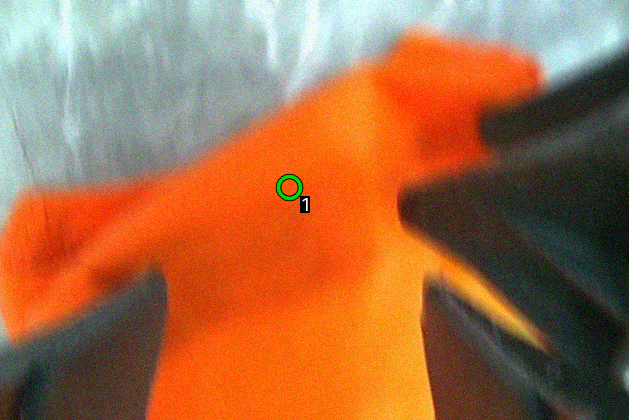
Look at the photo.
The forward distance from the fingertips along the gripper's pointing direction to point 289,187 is 1.8in.
